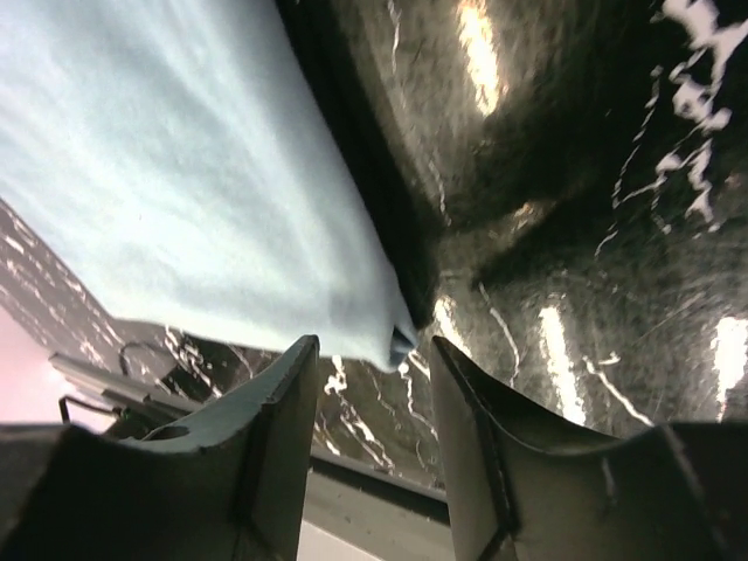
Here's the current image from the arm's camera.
Question: What is the lateral distance, with direction, from the gripper tips to the cloth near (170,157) (centimeters)? Return JSON. Count right as positive.
Answer: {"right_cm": -6.8}

Question: Along the approach axis only, how far from the fingertips to the cloth (centimeters)? Return JSON.
Answer: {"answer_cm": 5.0}

